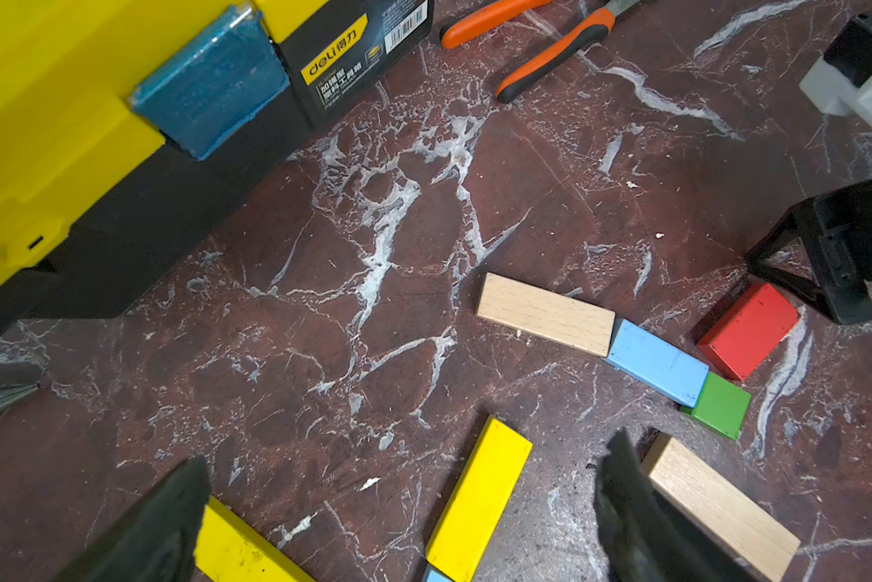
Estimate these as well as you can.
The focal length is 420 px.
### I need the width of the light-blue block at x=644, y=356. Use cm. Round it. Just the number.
3

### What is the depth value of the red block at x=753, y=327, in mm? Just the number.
283

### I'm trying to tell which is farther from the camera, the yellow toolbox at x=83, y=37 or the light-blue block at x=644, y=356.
light-blue block

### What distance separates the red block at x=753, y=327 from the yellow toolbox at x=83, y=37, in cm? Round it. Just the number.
40

